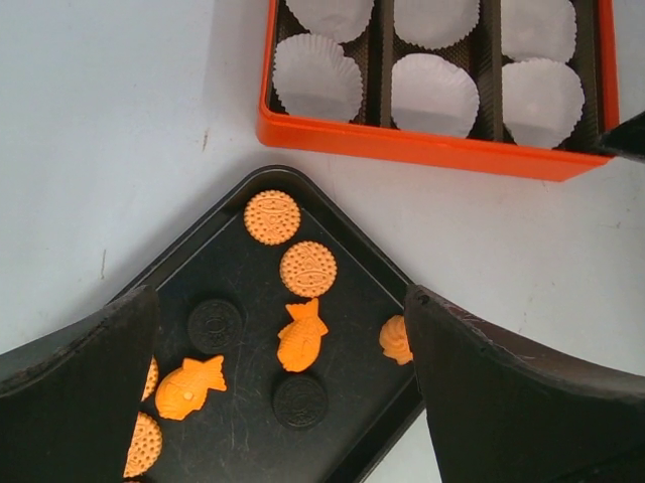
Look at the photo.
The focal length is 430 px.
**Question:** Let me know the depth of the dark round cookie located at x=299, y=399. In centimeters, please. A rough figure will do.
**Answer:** 35

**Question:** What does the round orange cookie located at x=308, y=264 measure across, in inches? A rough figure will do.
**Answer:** 2

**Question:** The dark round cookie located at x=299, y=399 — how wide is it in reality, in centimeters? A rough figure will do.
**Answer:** 5

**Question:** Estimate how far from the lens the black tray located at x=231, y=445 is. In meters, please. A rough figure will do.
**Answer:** 0.35

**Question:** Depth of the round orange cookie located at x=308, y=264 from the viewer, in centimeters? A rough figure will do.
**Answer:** 37

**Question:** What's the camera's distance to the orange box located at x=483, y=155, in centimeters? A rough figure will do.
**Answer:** 37

